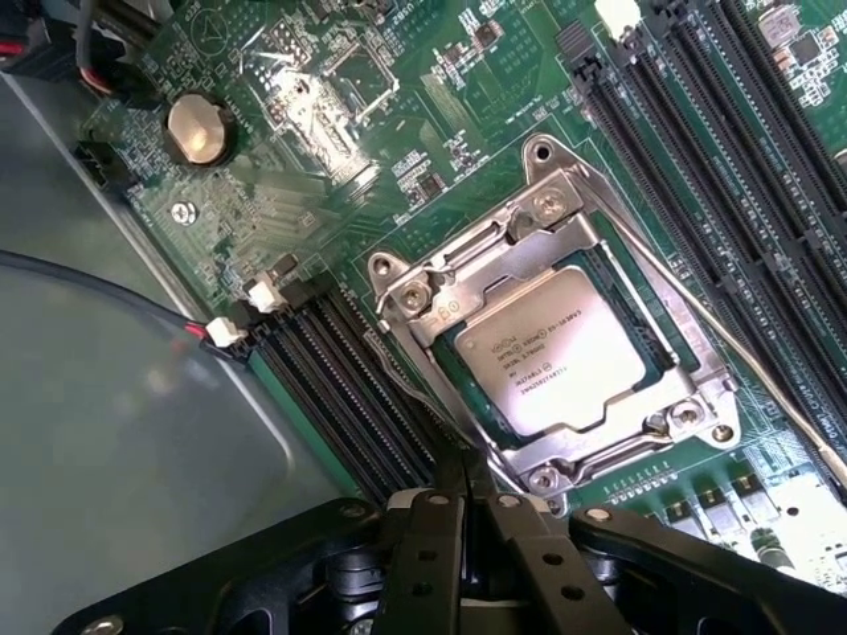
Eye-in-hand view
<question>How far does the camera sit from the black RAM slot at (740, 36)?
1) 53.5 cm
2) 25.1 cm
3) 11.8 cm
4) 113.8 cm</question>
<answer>3)</answer>
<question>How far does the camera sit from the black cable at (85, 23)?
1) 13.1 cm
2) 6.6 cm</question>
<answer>1)</answer>
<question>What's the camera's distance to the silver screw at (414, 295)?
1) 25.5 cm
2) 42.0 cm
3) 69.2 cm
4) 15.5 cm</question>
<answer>4)</answer>
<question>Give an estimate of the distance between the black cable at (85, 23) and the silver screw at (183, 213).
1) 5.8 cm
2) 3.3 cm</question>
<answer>1)</answer>
